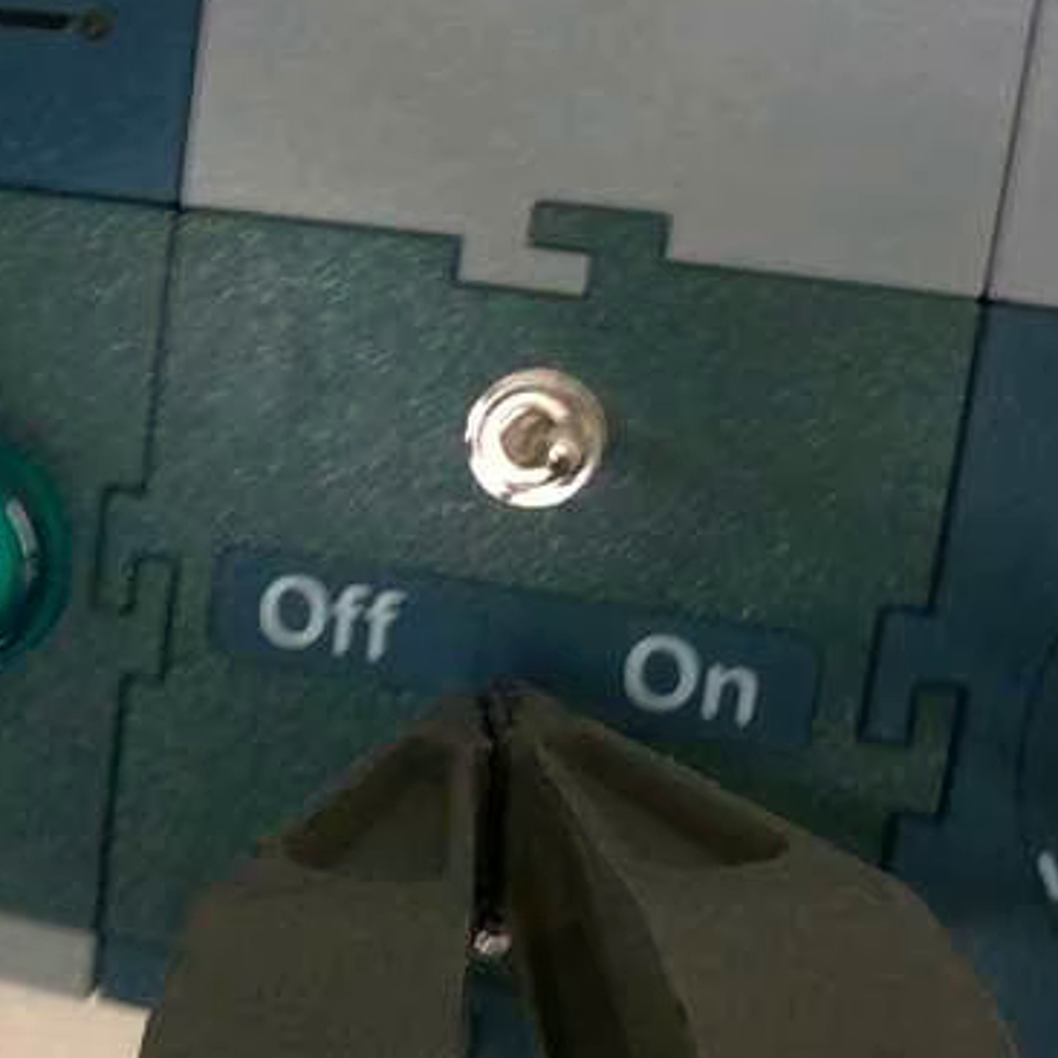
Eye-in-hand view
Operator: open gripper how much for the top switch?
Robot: 18 millimetres
